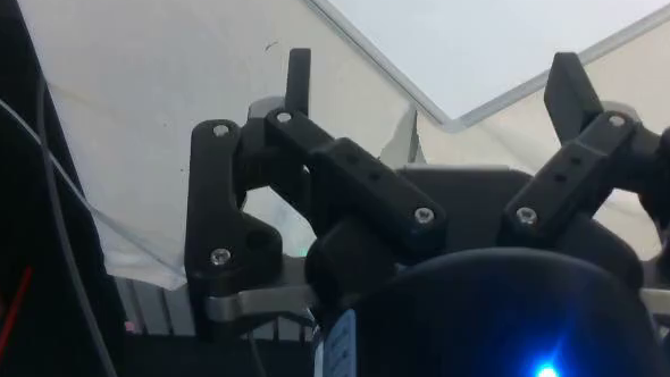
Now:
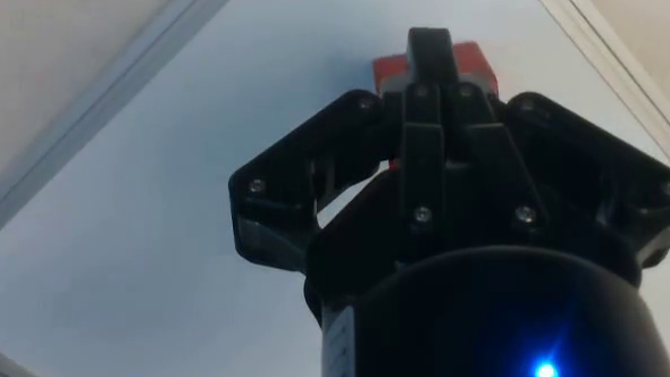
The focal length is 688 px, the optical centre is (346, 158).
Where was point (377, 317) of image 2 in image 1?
on the gripper
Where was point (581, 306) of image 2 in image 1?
on the gripper
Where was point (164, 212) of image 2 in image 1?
out of view
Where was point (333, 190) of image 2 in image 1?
moved
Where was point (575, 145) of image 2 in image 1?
moved
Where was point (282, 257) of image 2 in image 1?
moved
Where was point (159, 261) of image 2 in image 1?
out of view
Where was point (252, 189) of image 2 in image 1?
moved
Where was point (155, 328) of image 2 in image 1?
out of view
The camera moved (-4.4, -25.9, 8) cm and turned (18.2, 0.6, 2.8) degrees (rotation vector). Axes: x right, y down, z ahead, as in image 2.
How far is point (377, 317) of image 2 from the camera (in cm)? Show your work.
Match in image 1: it moves with the camera, so can't triangulate
Estimated depth ≈ 11.5 cm
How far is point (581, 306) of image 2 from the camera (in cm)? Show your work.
Match in image 1: it moves with the camera, so can't triangulate
Estimated depth ≈ 11.1 cm
